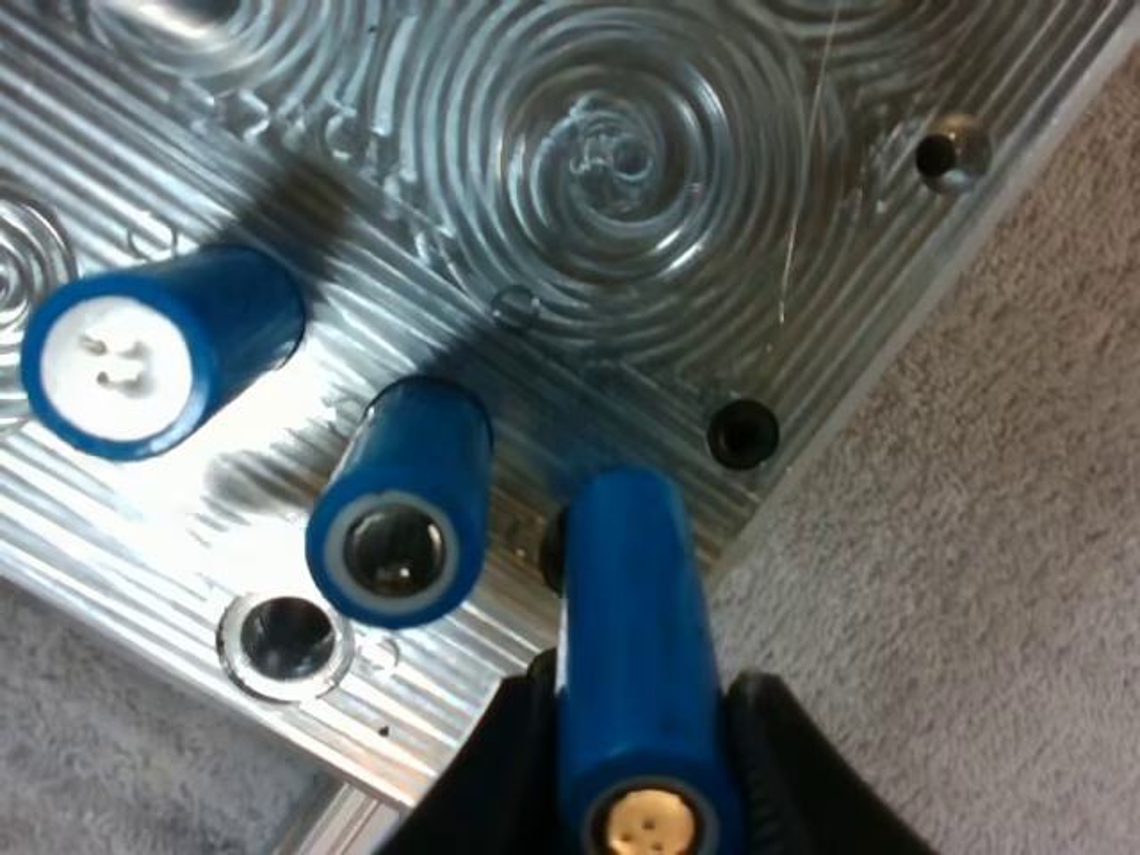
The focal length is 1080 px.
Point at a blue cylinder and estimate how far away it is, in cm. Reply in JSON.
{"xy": [398, 524], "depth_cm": 11.0}
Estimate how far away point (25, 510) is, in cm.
15.0
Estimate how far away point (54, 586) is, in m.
0.153
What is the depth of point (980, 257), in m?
0.206
